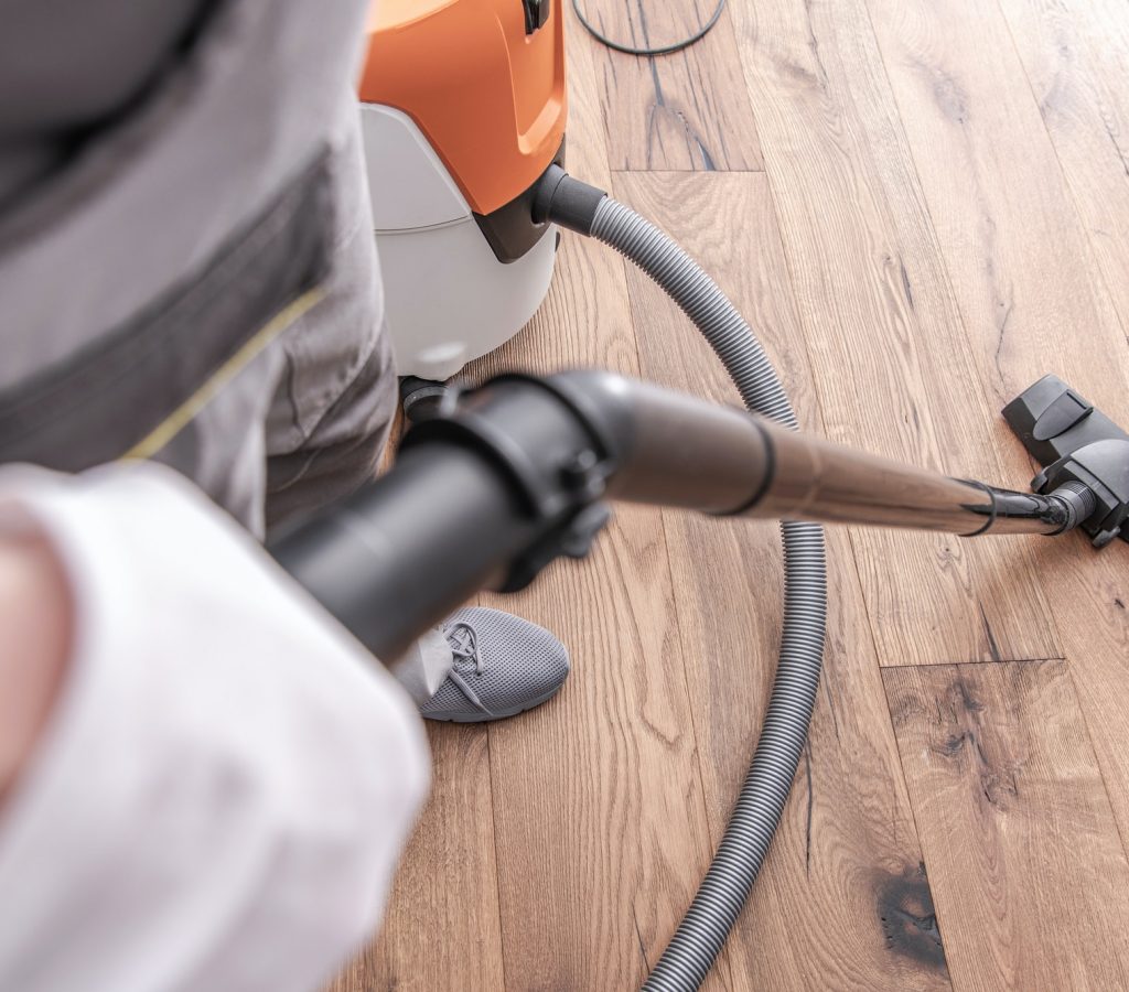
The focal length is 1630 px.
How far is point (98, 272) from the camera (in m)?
0.813
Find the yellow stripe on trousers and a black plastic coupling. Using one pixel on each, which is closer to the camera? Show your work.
Yellow stripe on trousers: at (224, 376), depth ~ 92.7 cm
Black plastic coupling: at (566, 201), depth ~ 175.2 cm
Comparison: 92.7 < 175.2
Closer to the camera: yellow stripe on trousers
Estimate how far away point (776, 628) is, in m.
1.814
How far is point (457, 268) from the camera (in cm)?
174.0
